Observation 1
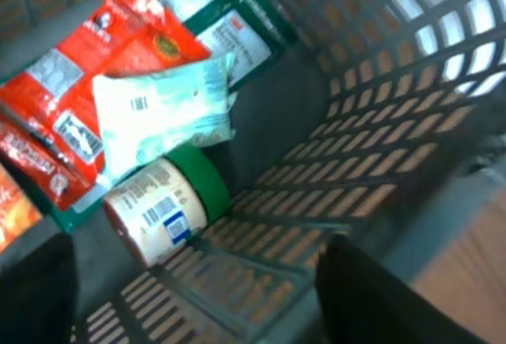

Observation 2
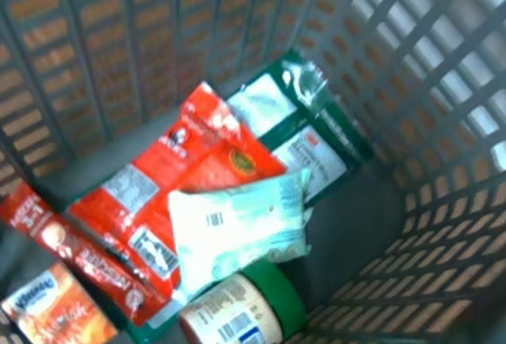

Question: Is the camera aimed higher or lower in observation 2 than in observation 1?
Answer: higher

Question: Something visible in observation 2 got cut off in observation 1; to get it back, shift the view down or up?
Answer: up

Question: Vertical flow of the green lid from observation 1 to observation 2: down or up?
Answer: down

